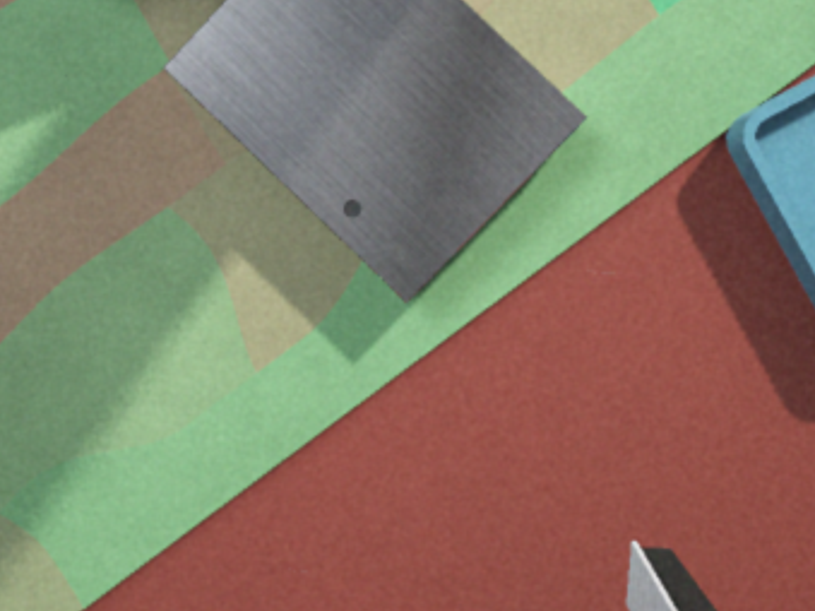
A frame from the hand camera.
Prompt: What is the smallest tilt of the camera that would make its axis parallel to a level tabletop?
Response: 84°.

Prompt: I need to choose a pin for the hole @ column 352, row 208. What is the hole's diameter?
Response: 0.6 cm.

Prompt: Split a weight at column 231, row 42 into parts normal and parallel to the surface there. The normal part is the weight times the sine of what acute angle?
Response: 90°.

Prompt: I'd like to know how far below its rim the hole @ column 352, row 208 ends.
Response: 0.7 cm.

